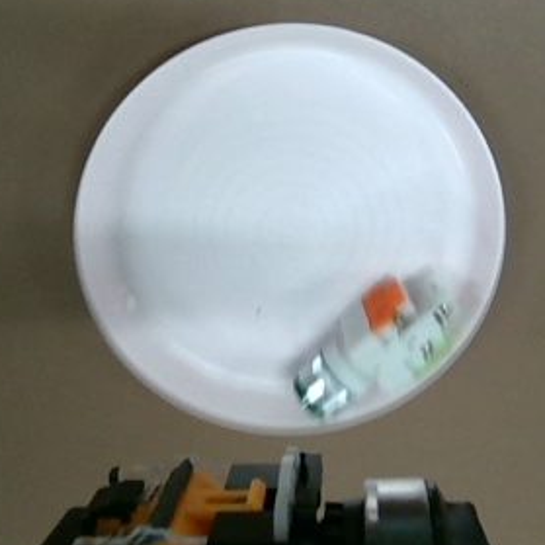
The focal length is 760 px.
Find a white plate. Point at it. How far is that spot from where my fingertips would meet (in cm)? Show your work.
Where the fingertips would meet: at (269, 532), depth ≈ 16.4 cm
White plate: at (290, 165), depth ≈ 32.9 cm
Ahead = object depth - fingertip depth = 32.9 - 16.4 = 16.5 cm
Right of the fingertips ≈ -0.2 cm
Down from the fingertips ≈ -10.0 cm
Total distance = √(ahead² + right² + down²) = √(16.5² + (-0.2)² + (-10.0)²) = 19.3 cm
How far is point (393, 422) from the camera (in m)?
0.38
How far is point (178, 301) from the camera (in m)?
0.35
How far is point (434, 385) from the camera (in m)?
0.38
